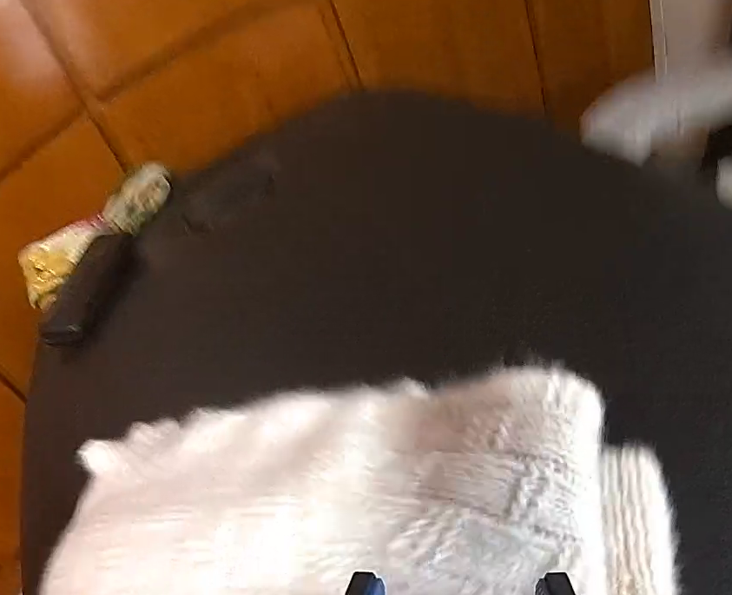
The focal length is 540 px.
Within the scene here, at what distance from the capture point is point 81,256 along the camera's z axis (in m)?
0.58

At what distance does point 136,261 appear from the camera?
61.6 cm

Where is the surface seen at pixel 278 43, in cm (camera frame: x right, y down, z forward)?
(-16.6, -44.9, 85.7)

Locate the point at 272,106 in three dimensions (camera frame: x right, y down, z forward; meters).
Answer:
(-0.174, -0.347, 0.910)

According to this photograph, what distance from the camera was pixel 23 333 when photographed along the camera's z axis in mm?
823

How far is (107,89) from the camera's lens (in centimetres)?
74.8

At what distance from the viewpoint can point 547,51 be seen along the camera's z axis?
111.5 centimetres

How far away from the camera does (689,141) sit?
23.56 inches

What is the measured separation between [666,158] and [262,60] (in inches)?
25.59

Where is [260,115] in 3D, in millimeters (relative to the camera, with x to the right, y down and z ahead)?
(-194, -328, 907)

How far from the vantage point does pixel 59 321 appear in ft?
1.62

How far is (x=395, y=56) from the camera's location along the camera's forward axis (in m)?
0.97

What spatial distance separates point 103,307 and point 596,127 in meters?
0.57

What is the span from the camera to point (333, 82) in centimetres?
94.2
